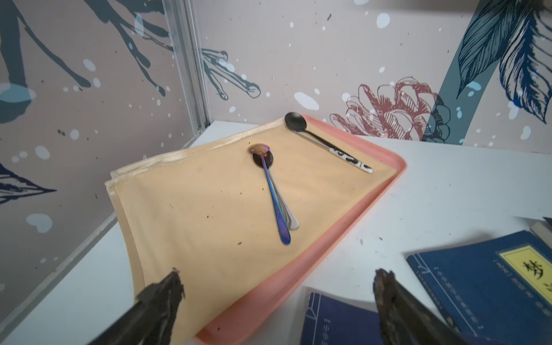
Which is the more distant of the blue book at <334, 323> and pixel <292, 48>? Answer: Pixel <292, 48>.
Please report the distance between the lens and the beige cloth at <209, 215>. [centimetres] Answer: 25.1 cm.
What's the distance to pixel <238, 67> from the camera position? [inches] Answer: 18.1 in.
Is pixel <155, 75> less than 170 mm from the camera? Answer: Nope.
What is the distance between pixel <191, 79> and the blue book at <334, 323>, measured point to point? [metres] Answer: 0.505 m.
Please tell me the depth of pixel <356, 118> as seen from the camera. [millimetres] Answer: 472 mm.
